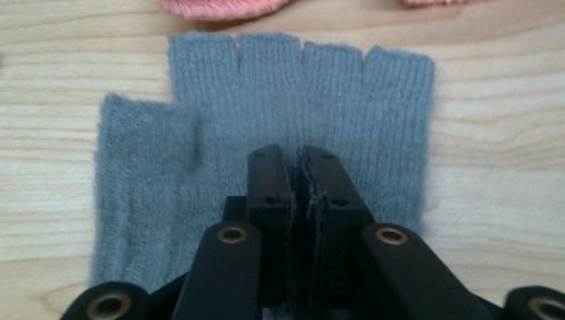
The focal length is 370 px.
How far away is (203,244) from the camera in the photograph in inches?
2.63

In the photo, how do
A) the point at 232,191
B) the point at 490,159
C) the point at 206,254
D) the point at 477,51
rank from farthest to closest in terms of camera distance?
the point at 477,51 > the point at 490,159 > the point at 232,191 > the point at 206,254

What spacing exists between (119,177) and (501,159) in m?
0.122

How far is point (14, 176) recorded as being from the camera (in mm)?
126

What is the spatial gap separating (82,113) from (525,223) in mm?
158

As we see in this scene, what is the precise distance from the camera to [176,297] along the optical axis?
0.213 feet

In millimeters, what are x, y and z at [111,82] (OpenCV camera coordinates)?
(-70, -32, 147)

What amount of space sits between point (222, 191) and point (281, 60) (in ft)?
0.188

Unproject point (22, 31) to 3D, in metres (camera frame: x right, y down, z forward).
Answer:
(-0.122, -0.061, 0.164)

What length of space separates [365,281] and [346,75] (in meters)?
0.082

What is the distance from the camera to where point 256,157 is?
9.9 centimetres

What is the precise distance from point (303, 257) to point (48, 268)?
0.269 feet

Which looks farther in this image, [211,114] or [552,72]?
[552,72]

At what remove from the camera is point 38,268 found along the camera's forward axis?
11.0 cm

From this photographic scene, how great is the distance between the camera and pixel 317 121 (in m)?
0.122

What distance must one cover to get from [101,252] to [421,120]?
10.2 cm

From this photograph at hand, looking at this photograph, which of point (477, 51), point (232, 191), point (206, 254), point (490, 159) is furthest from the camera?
point (477, 51)

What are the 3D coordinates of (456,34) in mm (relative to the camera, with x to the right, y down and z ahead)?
(70, -51, 156)

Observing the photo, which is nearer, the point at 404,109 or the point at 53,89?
the point at 404,109

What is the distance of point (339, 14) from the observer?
0.534 feet

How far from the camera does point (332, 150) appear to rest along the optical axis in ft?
0.381

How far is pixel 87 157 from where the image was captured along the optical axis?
0.122m
